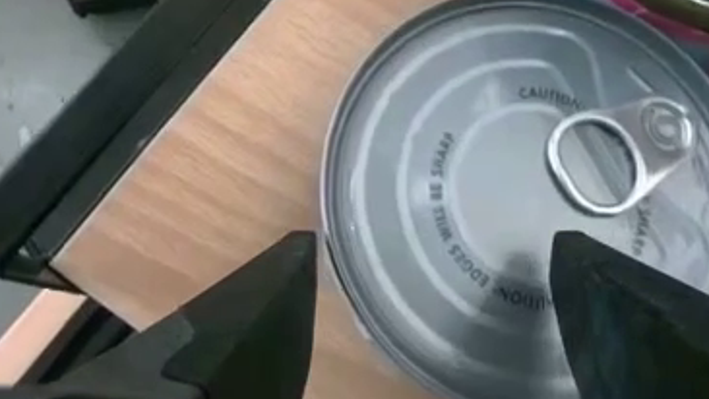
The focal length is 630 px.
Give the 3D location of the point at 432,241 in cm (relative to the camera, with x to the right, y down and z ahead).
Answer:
(1.4, 0.7, 11.6)

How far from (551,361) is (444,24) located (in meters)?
0.067

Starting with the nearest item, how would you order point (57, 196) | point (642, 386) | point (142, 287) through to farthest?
point (642, 386) < point (57, 196) < point (142, 287)

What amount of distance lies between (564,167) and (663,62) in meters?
0.032

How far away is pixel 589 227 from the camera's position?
118mm

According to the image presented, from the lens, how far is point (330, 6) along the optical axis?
156 mm

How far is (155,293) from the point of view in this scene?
137mm

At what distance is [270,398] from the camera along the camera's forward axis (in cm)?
7.8

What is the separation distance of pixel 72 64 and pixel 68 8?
4.63 inches

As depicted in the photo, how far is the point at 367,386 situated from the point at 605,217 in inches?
2.38

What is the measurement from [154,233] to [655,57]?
113 mm

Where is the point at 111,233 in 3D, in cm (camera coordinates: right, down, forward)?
(-5.3, 0.7, 13.9)

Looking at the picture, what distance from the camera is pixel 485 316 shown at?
0.372 ft

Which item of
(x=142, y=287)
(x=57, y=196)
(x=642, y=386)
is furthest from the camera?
(x=142, y=287)

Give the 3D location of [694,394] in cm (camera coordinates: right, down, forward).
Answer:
(3.6, 2.1, 6.6)

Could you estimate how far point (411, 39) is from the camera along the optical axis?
4.82 inches

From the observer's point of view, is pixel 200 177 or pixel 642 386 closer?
pixel 642 386

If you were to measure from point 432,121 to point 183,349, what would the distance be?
0.070 meters

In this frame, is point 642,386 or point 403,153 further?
point 403,153

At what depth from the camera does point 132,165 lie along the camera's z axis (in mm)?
142

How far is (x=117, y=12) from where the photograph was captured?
3.779ft

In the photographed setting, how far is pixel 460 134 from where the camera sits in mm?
120
